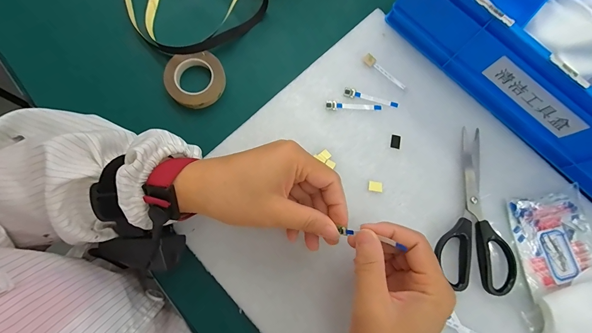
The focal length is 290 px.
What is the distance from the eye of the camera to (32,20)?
0.45 meters

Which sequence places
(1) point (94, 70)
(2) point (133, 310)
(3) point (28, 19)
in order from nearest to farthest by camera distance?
(2) point (133, 310) < (3) point (28, 19) < (1) point (94, 70)

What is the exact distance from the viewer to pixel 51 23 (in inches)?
18.29

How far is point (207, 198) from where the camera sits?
0.22m

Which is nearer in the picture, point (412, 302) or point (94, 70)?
point (412, 302)

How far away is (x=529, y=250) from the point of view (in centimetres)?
29.3

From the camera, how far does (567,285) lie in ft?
0.91

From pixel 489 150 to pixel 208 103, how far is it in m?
0.30

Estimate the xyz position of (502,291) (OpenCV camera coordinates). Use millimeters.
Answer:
(195, 118, 277)

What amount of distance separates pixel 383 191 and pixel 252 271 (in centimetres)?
15.4

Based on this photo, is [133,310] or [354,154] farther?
[354,154]

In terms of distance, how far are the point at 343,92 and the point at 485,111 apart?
160 mm

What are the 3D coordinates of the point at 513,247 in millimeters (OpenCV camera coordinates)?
(217, 81, 293)

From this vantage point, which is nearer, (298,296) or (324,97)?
(298,296)

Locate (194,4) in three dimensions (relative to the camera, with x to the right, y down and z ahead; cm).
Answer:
(-12.2, -19.4, 35.1)

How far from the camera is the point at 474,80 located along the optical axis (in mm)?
317

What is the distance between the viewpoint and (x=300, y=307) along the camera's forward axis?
0.28 metres

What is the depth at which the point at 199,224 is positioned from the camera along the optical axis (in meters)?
0.29

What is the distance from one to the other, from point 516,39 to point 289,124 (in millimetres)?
216

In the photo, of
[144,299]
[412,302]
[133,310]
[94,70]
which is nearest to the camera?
[412,302]

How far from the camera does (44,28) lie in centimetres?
46.8

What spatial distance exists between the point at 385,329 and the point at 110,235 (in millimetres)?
237

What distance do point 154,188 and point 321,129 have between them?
171mm
